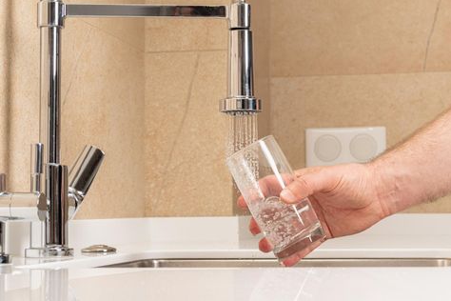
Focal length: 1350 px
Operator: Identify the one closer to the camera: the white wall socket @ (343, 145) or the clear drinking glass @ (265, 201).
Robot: The nearer one is the clear drinking glass.
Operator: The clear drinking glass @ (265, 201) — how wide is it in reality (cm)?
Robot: It measures about 5.7 centimeters.
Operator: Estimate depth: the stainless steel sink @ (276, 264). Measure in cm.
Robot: 194.1 centimeters.
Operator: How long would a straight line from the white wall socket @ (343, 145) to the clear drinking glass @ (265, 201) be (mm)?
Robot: Best guess: 1129 millimeters.
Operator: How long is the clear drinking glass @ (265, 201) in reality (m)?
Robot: Around 0.122 meters, longest side.
